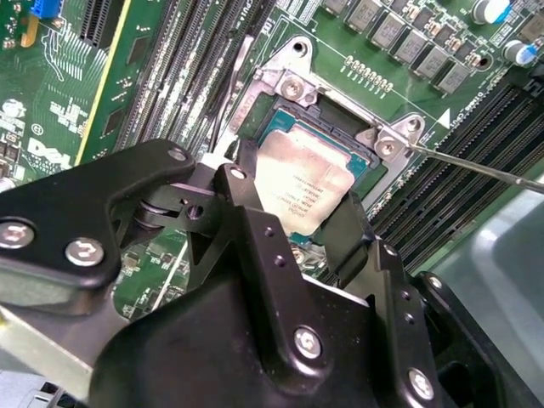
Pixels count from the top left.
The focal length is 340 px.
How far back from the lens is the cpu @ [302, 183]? 147 millimetres
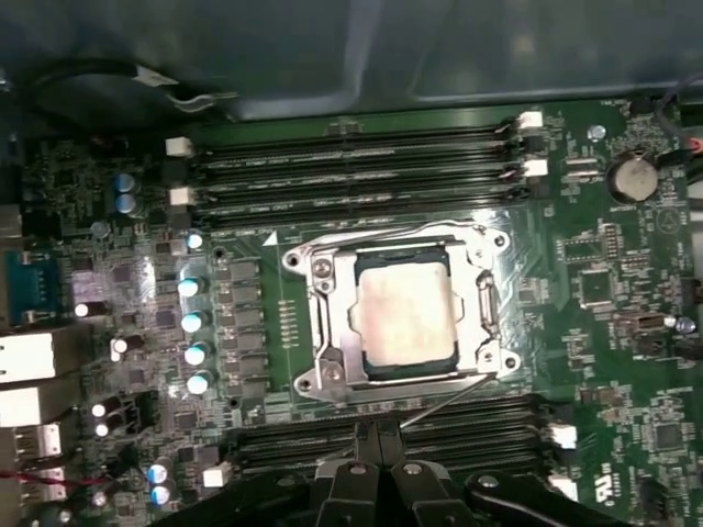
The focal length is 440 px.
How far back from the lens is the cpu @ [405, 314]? 191 millimetres
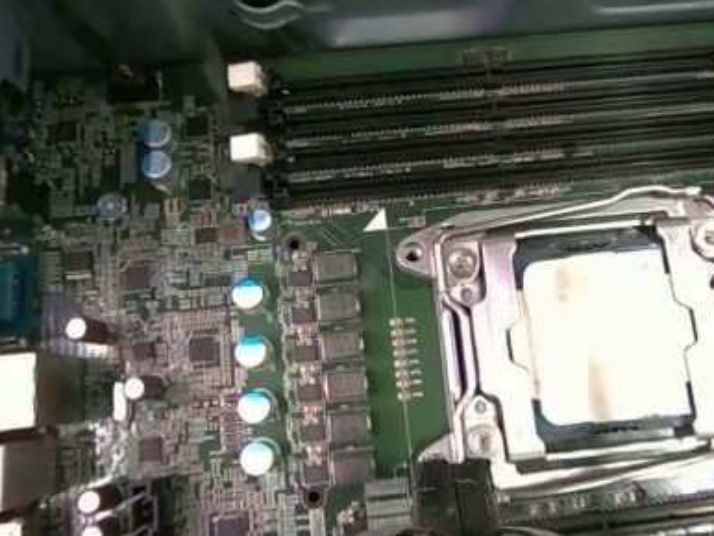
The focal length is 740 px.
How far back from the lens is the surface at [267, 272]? 205 millimetres
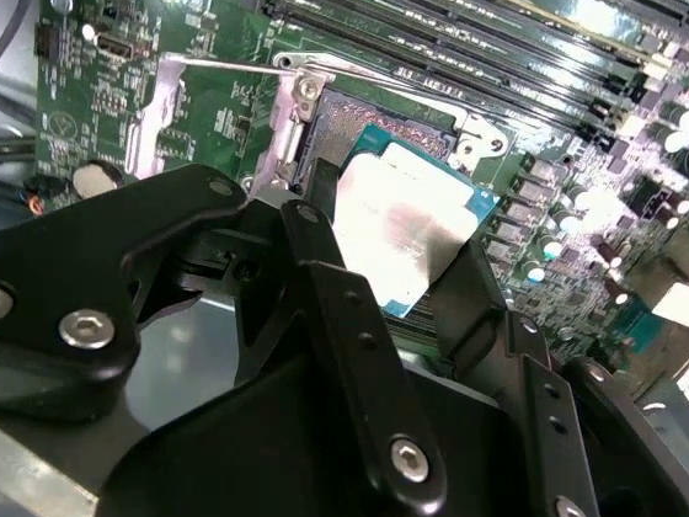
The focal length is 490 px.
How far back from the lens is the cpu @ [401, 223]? 149 millimetres
